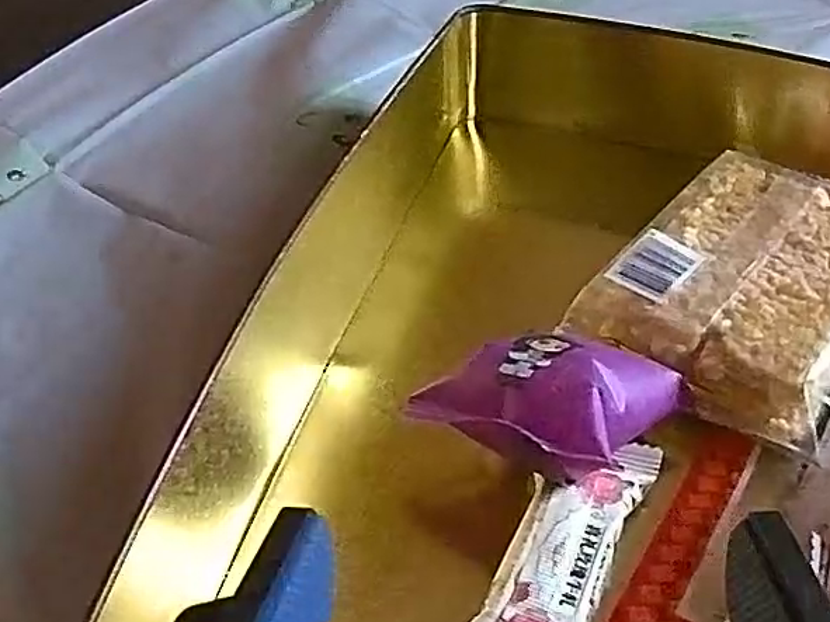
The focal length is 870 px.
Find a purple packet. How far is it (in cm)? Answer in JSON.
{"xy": [556, 393], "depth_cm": 19.6}
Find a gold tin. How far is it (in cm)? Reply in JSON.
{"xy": [535, 63], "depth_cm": 31.2}
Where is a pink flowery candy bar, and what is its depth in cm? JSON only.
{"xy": [542, 604], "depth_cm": 18.6}
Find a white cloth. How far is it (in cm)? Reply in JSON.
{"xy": [114, 190], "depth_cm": 29.8}
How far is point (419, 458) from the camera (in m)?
0.23
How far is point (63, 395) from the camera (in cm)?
23.5
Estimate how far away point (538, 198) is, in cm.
30.7
